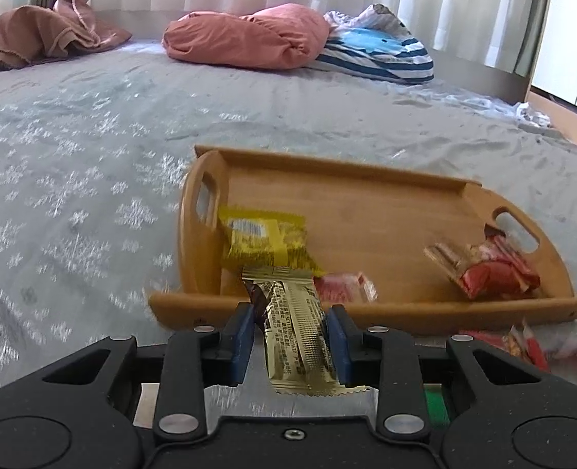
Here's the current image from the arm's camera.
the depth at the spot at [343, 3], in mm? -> approx. 1451mm
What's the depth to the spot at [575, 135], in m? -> approx. 1.149m
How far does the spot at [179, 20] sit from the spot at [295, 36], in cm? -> approx. 37.4cm
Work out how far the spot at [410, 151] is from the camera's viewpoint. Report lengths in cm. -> approx. 59.0cm
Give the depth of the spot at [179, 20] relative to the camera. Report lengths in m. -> approx. 1.044m
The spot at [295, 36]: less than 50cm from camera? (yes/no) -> no
